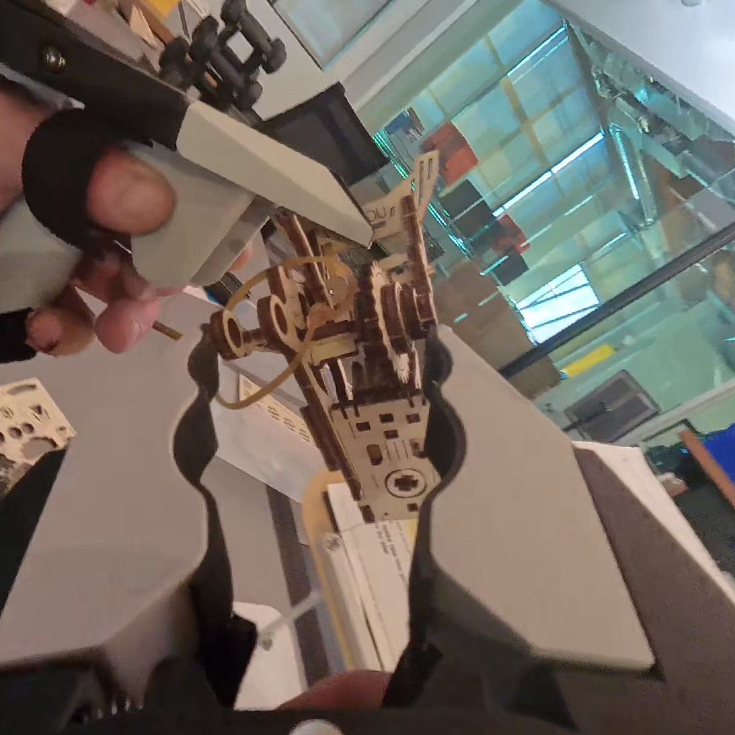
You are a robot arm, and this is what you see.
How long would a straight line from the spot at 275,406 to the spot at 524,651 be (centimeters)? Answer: 79.3cm
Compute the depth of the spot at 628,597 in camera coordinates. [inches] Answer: 2.8in
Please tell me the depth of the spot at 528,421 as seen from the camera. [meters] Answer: 0.101m
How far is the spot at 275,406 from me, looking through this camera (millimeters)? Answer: 838mm
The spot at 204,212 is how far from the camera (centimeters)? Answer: 16.9cm
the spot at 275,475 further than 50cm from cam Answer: Yes
